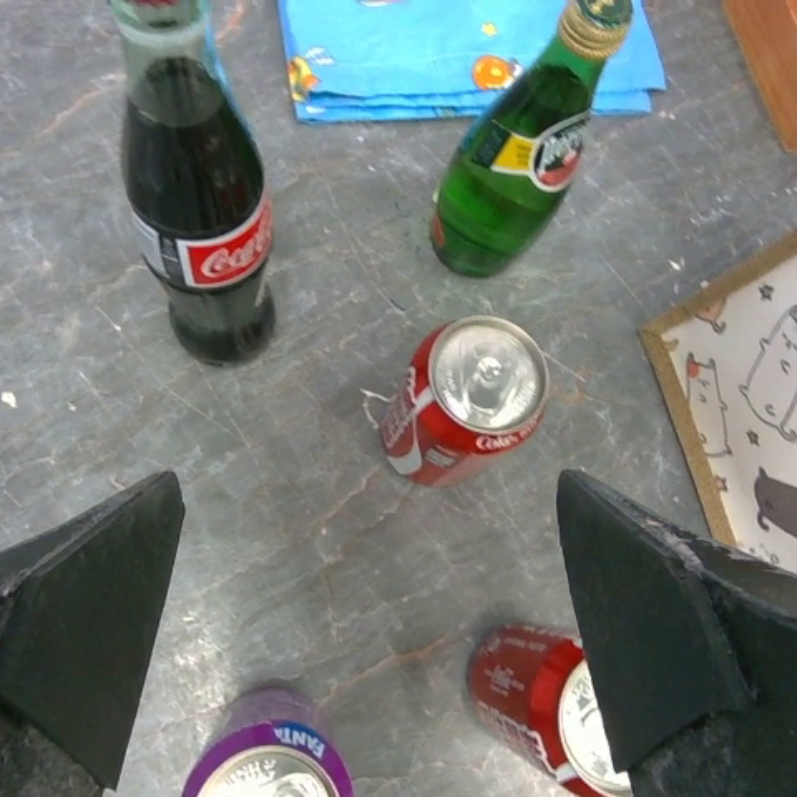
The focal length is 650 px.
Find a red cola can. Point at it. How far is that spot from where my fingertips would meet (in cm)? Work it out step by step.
Where the fingertips would meet: pixel (365, 481), depth ~ 14.9 cm
Red cola can: pixel (470, 402), depth ~ 27.7 cm
Ahead = object depth - fingertip depth = 27.7 - 14.9 = 12.8 cm
Right of the fingertips ~ 4.3 cm
Down from the fingertips ~ -1.7 cm
Total distance = sqrt(ahead**2 + right**2 + down**2) = sqrt(12.8**2 + 4.3**2 + (-1.7)**2) = 13.6 cm
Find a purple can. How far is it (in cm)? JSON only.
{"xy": [271, 751], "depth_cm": 23.2}
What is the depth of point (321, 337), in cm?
40.0
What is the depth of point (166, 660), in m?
0.337
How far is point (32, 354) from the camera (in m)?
0.372
